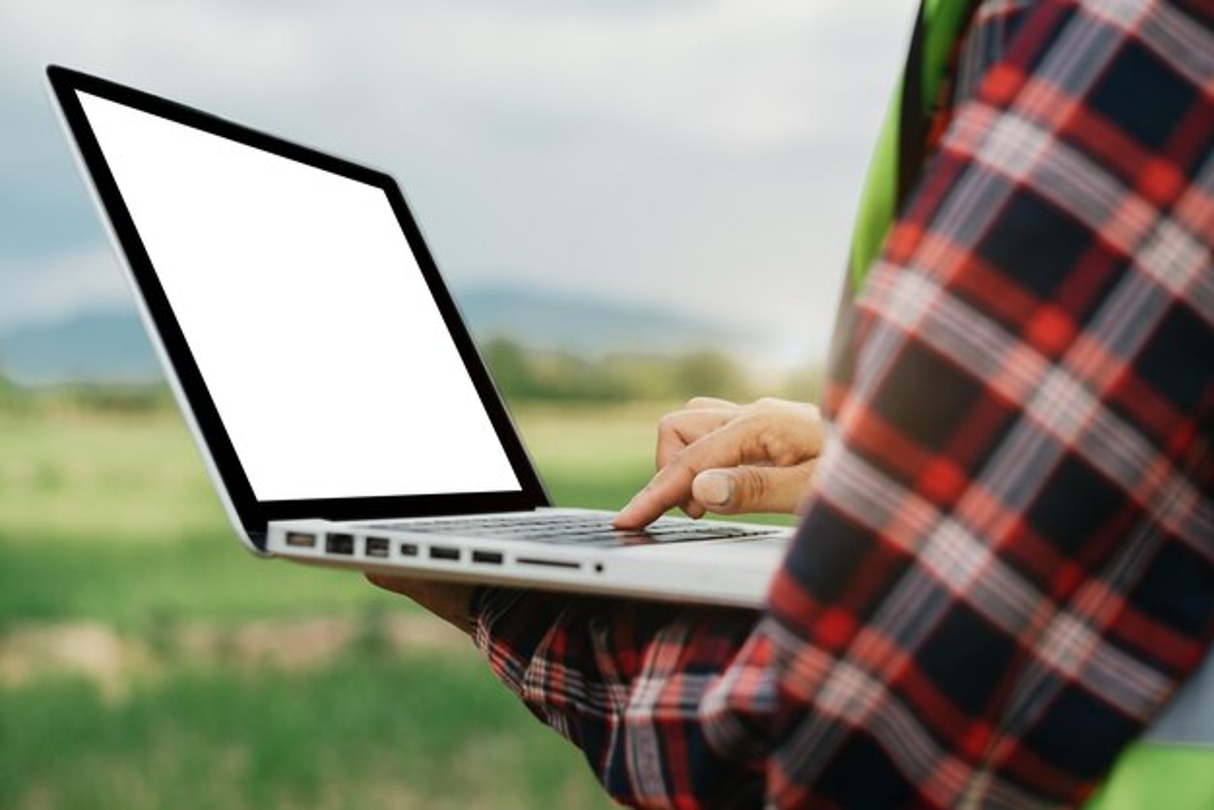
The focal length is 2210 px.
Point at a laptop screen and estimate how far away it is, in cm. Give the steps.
Pixel: (303, 316)
Opposite edges: (82, 92), (450, 491)
Size in pixels = sqrt((450 - 82)**2 + (491 - 92)**2) = 543 px
True size ~ 25.6 cm
Distance from the camera = focal length * true size / size in pixels = 2210 * 25.6 / 543 = 104.2 cm
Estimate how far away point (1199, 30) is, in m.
0.68
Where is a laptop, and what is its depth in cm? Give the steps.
Pixel: (350, 369)
Opposite edges: (47, 72), (757, 601)
Size in pixels = sqrt((757 - 47)**2 + (601 - 72)**2) = 885 px
True size ~ 40.5 cm
Distance from the camera = focal length * true size / size in pixels = 2210 * 40.5 / 885 = 101.1 cm
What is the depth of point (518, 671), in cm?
82.5
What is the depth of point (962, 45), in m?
0.72
